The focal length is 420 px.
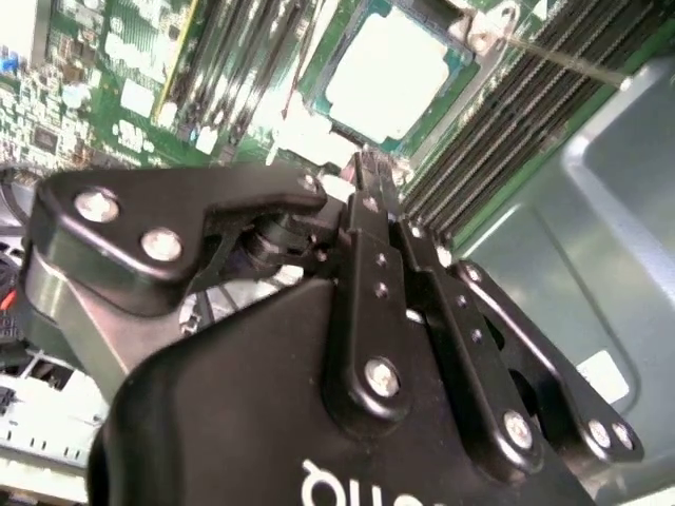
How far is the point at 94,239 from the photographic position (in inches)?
2.63

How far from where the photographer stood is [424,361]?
88 millimetres

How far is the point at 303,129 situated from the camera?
195 mm

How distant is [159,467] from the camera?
48 millimetres

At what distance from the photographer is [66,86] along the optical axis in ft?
0.63

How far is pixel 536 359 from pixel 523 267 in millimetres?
95

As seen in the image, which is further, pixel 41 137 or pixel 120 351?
pixel 41 137

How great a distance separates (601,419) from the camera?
94 millimetres

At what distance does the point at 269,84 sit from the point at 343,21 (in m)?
0.04

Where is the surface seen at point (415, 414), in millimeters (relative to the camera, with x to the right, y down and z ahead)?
(14, 29, 74)

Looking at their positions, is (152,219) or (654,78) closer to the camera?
(152,219)

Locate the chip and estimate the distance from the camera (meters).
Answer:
[388,72], 0.175 meters

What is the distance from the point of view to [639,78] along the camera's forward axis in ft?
0.59

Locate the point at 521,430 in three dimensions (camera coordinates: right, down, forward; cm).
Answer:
(3.3, 3.2, 7.4)

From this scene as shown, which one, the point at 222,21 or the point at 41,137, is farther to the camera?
the point at 41,137

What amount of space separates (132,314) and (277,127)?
0.473 feet

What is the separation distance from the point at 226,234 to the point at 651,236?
0.472 ft

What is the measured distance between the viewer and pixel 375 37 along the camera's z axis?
0.549ft
